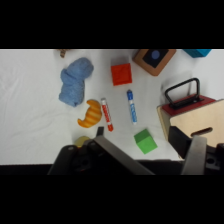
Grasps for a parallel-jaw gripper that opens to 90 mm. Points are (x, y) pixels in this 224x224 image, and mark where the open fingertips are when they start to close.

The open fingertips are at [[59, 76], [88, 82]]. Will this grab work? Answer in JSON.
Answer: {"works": true}

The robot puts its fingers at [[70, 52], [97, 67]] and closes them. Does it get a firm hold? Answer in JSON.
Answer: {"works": false, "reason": "slips"}

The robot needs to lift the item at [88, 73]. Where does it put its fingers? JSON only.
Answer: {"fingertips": [[59, 77], [88, 82]]}

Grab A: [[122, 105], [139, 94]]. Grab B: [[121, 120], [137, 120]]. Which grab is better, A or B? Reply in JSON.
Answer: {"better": "A", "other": "off_balance"}

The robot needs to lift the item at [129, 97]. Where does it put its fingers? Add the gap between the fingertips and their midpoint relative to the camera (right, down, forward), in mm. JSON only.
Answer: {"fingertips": [[127, 109], [137, 106]], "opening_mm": 37, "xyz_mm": [70, -20, 431]}

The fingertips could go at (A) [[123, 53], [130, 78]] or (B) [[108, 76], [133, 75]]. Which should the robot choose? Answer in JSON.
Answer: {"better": "B", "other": "finger_hits_object"}

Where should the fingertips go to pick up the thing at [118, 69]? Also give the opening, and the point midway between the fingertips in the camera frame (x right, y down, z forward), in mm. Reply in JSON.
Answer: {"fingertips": [[108, 76], [133, 72]], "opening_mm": 78, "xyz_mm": [26, -122, 377]}

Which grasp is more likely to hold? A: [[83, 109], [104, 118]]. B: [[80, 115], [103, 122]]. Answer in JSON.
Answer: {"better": "B", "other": "blocked"}

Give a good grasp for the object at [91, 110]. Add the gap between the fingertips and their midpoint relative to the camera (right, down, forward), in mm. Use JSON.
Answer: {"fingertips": [[83, 112], [103, 119]], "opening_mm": 78, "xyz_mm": [-68, 10, 436]}

